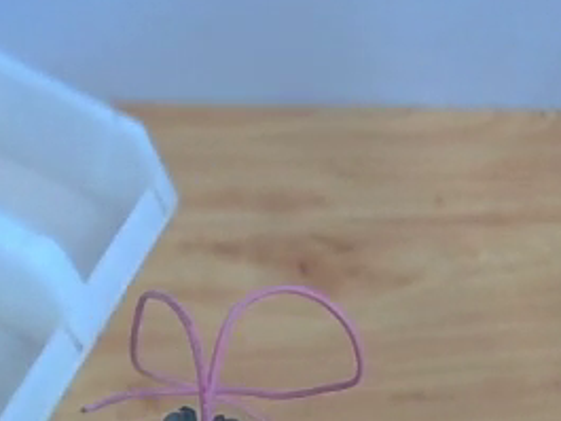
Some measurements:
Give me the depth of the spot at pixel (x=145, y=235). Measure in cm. 58.8 cm.
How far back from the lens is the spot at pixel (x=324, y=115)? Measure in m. 0.759 m.
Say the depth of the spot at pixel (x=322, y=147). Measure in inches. 29.0 in.
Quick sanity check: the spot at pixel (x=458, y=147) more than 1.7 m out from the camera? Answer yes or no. No.
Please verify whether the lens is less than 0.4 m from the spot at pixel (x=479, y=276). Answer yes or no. No.
